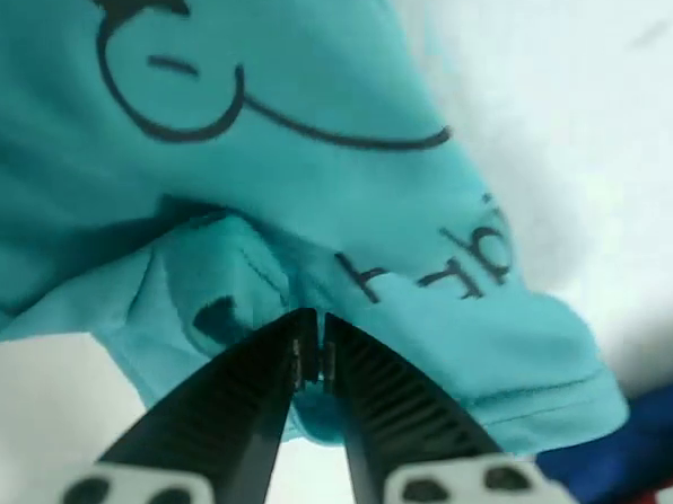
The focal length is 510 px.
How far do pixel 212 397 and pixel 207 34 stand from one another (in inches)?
2.90

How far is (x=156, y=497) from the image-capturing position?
7.1 cm

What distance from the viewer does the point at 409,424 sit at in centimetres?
9.2

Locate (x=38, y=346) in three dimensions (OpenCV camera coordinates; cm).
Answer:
(-10.7, 3.4, 18.6)

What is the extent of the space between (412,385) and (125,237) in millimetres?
86

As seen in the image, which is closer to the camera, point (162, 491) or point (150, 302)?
point (162, 491)

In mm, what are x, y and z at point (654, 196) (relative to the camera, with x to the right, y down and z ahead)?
(92, -16, 147)

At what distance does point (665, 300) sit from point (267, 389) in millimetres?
133

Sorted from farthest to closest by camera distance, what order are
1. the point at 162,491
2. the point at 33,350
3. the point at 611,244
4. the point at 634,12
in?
the point at 33,350
the point at 611,244
the point at 634,12
the point at 162,491

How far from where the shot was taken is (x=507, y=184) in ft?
0.49

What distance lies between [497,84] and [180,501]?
0.400 feet

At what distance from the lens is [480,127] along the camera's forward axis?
142 mm

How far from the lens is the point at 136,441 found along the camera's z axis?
0.09 meters

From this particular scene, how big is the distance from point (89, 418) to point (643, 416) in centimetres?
20.2

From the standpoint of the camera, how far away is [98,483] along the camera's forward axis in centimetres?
7.3

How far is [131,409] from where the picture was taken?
197 mm

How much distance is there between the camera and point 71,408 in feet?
0.65

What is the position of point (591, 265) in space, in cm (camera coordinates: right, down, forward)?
(7.9, 0.4, 15.8)

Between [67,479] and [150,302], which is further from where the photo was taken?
[150,302]

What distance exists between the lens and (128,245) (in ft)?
0.46

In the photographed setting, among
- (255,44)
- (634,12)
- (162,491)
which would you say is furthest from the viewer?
(634,12)

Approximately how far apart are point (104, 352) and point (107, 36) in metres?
0.12

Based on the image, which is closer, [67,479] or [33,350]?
[67,479]
